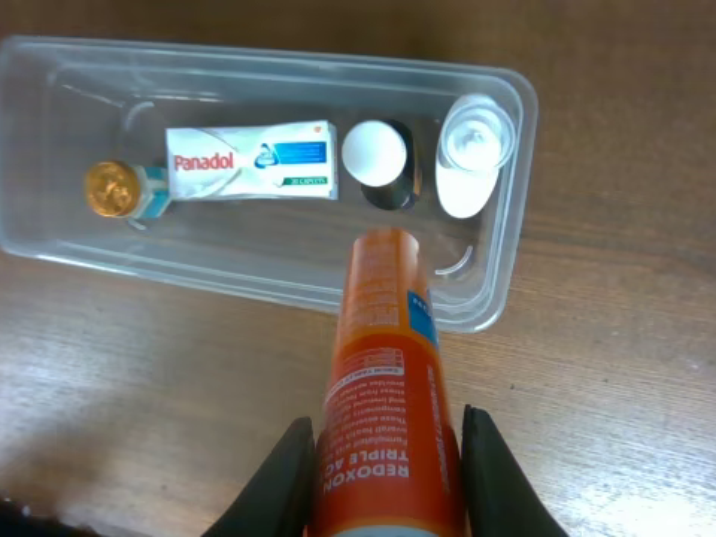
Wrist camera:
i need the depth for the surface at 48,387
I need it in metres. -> 0.435m
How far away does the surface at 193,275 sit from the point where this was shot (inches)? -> 11.5in
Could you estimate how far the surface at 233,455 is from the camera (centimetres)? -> 40.5cm
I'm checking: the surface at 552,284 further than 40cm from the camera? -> No
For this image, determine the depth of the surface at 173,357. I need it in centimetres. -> 40.5cm
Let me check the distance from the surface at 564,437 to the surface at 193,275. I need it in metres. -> 0.281m
